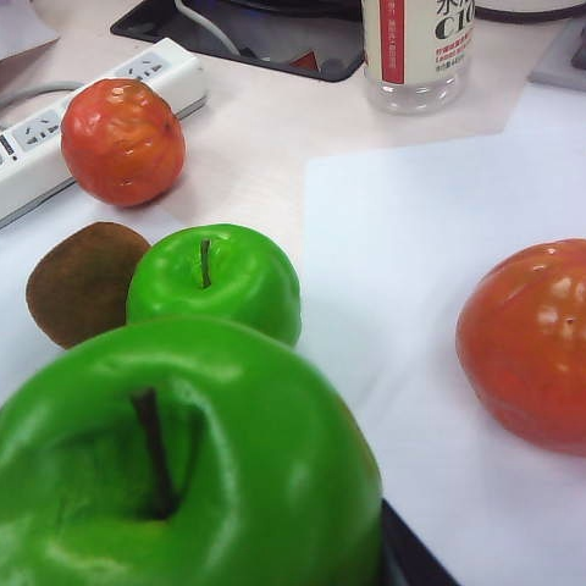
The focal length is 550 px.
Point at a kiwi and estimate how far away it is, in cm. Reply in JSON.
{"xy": [79, 283], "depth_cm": 26.8}
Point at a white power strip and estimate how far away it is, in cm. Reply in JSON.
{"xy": [4, 177], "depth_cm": 37.6}
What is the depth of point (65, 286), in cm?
26.9
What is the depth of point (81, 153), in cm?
32.6
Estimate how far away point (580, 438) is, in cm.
18.1
